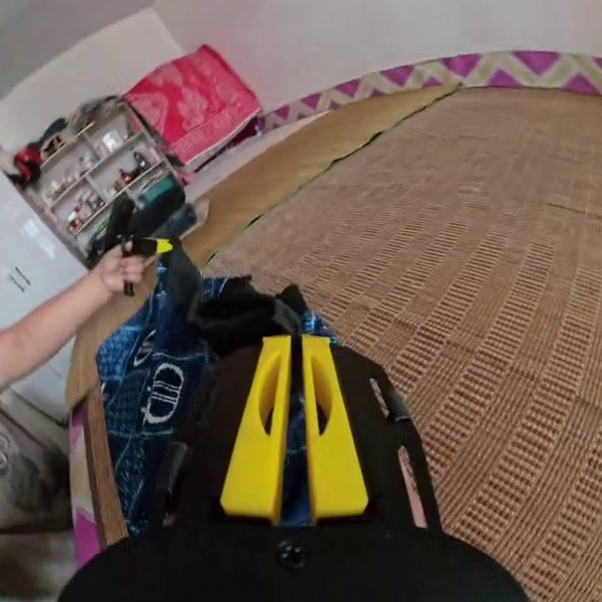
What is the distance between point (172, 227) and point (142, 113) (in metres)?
2.756

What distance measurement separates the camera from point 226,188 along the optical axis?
1.563 metres

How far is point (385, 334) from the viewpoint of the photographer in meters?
0.373

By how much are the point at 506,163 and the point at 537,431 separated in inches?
25.42

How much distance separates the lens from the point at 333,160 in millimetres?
1018

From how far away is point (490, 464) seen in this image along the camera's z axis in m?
0.202

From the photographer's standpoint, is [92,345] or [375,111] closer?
[92,345]

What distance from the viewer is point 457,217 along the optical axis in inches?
19.00

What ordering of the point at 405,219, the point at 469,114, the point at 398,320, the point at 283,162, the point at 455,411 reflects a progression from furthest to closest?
the point at 283,162
the point at 469,114
the point at 405,219
the point at 398,320
the point at 455,411

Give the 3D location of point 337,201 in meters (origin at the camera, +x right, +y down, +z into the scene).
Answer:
(0.098, -0.272, 0.740)

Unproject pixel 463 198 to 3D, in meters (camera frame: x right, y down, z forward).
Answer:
(0.335, -0.223, 0.515)

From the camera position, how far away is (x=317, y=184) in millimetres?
898

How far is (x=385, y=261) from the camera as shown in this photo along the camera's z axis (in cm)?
48.3

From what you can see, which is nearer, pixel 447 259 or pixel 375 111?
pixel 447 259

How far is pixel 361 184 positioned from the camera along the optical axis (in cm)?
75.8

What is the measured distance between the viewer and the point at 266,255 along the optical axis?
27.57 inches

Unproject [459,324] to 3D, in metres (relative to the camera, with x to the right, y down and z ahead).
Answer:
(0.206, 0.026, 0.331)

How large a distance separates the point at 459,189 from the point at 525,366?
1.463ft

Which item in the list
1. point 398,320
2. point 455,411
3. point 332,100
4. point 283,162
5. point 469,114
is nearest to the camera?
point 455,411

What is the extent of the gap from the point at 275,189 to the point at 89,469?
1.090m

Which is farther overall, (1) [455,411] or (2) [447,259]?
(2) [447,259]

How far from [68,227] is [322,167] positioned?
3.619 m

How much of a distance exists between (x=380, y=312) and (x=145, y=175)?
3.951 meters
